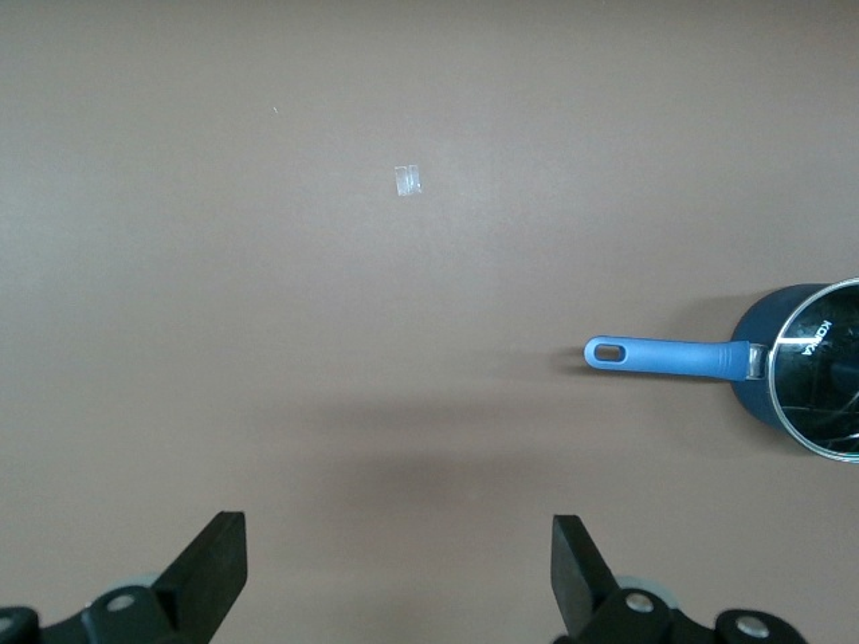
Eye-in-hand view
[INFO] finger alignment to the handle located at <722, 361> (m; count right and down as positive): [0.272, -0.005]
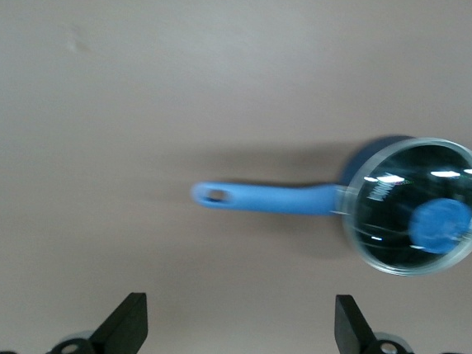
[INFO] finger alignment to the handle located at <313, 200> (m; count right and down as positive): [0.069, -0.019]
